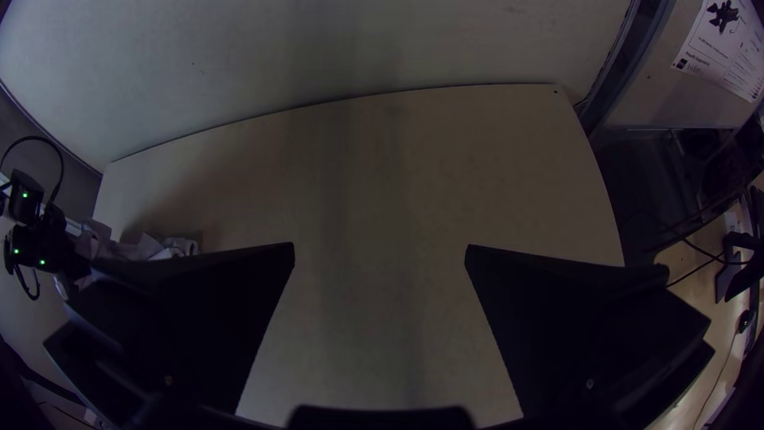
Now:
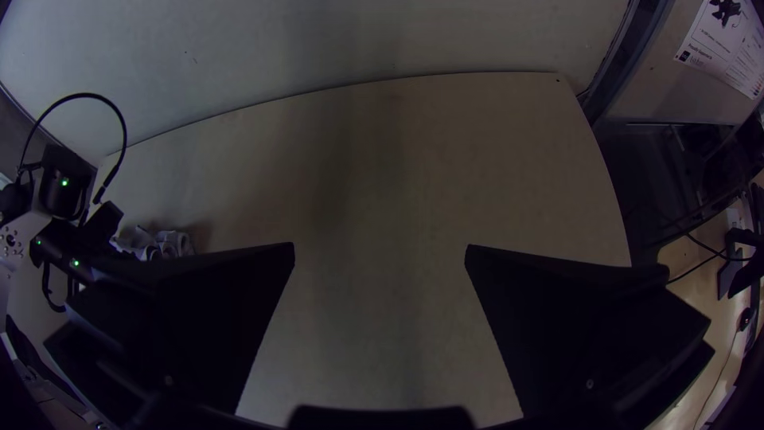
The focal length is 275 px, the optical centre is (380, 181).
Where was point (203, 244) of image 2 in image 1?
[209, 251]
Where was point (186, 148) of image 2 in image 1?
[192, 157]
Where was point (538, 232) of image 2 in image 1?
[533, 240]
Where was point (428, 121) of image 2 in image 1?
[427, 133]
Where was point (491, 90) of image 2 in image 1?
[488, 102]
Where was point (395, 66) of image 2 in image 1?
[395, 79]
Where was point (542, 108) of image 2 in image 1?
[538, 119]
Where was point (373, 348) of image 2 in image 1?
[375, 350]
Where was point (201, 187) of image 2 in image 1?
[207, 196]
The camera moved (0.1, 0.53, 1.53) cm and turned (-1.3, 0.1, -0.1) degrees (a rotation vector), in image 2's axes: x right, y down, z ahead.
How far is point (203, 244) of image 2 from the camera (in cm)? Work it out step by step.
In image 1: (209, 251)
Lens distortion: too large to triangulate
Depth by eye ≈ 34.1 cm
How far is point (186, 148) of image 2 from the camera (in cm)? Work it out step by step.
In image 1: (192, 157)
Lens distortion: too large to triangulate
Depth by eye ≈ 42.9 cm
